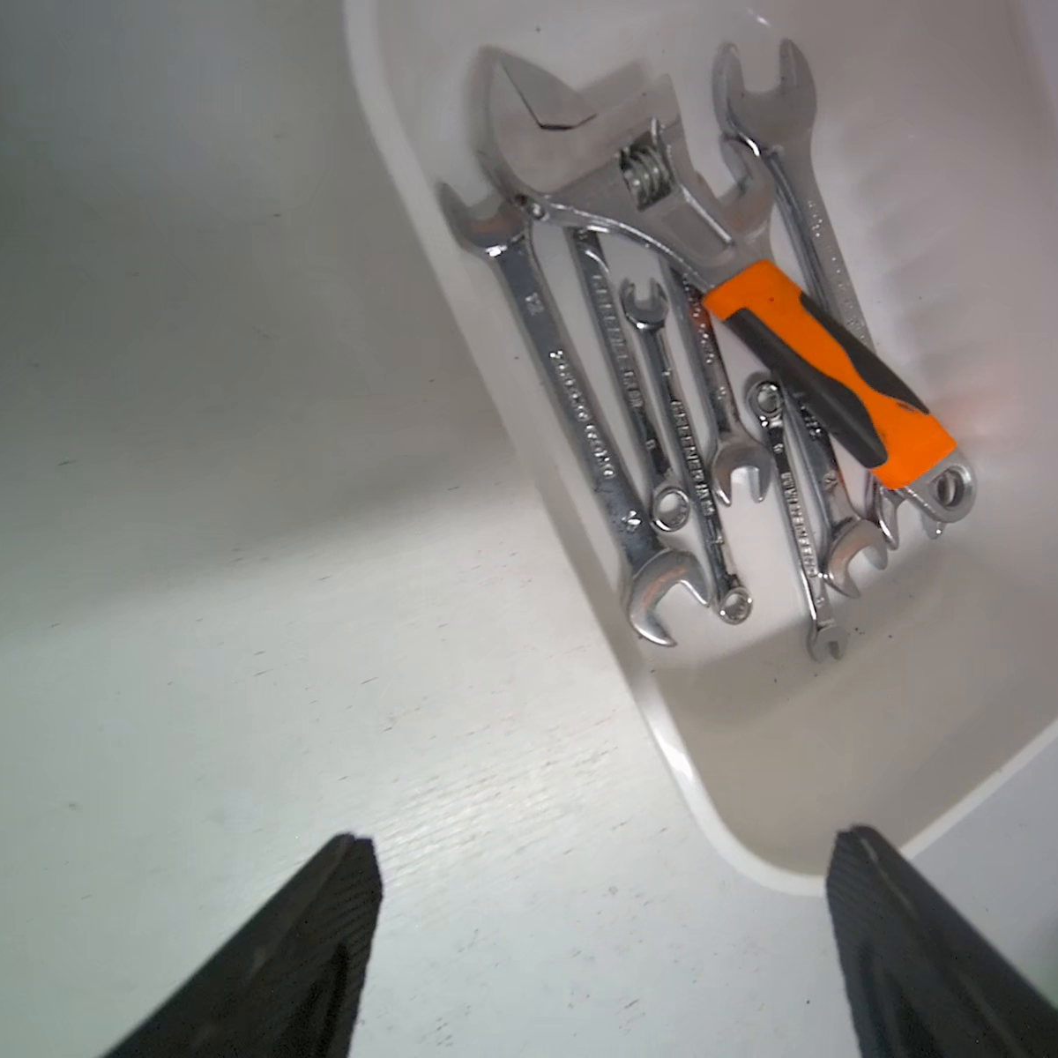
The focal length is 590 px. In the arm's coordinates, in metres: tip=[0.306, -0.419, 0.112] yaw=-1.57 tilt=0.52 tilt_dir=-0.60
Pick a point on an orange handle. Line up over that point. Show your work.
Orange handle: at (862, 402)
Going straight down, the gripper lands at: (519, 678)
Offset right in the picture ≈ 0.105 m
Offset up in the picture ≈ 0.080 m
Picture right, in the arm's axes = (cos(yaw), sin(yaw)) = (cos(-1.57), sin(-1.57)) = (0.001, -1.000)
Picture up, in the arm's axes = (-sin(yaw), cos(yaw)) = (1.000, 0.001)
Move = offset right × picture right + offset up × picture up = 0.105 × (0.001, -1.000) + 0.080 × (1.000, 0.001) = (0.080, -0.105) m
Goal = tip + move = (0.306, -0.419) + (0.080, -0.105) = (0.386, -0.524) m
Length of the move = √(0.080² + (-0.105)²) = 0.132 m
Already lined up (within 0.02 m)? 0.132 ≥ 0.02, so no
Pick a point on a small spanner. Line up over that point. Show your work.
Small spanner: at (827, 641)
Going straight down, the gripper lands at: (519, 678)
Offset right in the picture ≈ 0.112 m
Offset up in the picture ≈ 0.003 m
Picture right, in the arm's axes = (cos(yaw), sin(yaw)) = (cos(-1.57), sin(-1.57)) = (0.001, -1.000)
Picture up, in the arm's axes = (-sin(yaw), cos(yaw)) = (1.000, 0.001)
Move = offset right × picture right + offset up × picture up = 0.112 × (0.001, -1.000) + 0.003 × (1.000, 0.001) = (0.003, -0.112) m
Goal = tip + move = (0.306, -0.419) + (0.003, -0.112) = (0.309, -0.531) m
Length of the move = √(0.003² + (-0.112)²) = 0.112 m
Already lined up (within 0.02 m)? 0.112 ≥ 0.02, so no
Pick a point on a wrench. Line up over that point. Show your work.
Wrench: at (498, 236)
Going straight down, the gripper lands at: (519, 678)
Offset right in the picture ≈ -0.005 m
Offset up in the picture ≈ 0.125 m
Picture right, in the arm's axes = (cos(yaw), sin(yaw)) = (cos(-1.57), sin(-1.57)) = (0.001, -1.000)
Picture up, in the arm's axes = (-sin(yaw), cos(yaw)) = (1.000, 0.001)
Move = offset right × picture right + offset up × picture up = -0.005 × (0.001, -1.000) + 0.125 × (1.000, 0.001) = (0.125, 0.005) m
Goal = tip + move = (0.306, -0.419) + (0.125, 0.005) = (0.431, -0.414) m
Length of the move = √(0.125² + 0.005²) = 0.125 m
Already lined up (within 0.02 m)? 0.125 ≥ 0.02, so no
